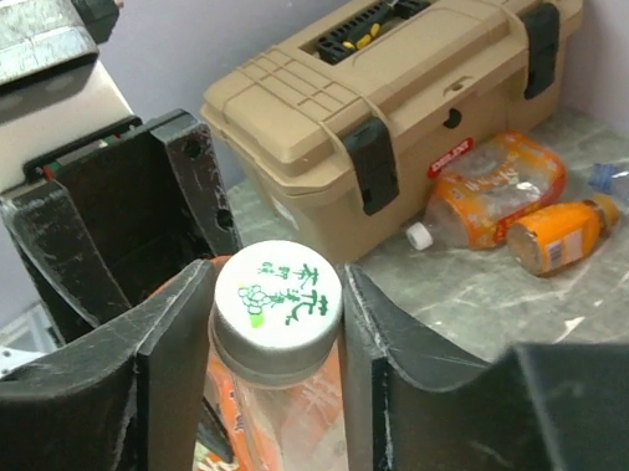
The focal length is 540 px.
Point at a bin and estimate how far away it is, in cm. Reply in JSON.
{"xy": [344, 122], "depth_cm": 55.4}
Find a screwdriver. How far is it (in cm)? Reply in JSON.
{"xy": [363, 34], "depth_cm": 64.8}
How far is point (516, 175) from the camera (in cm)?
63.5
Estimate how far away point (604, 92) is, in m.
0.71
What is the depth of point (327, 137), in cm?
54.8
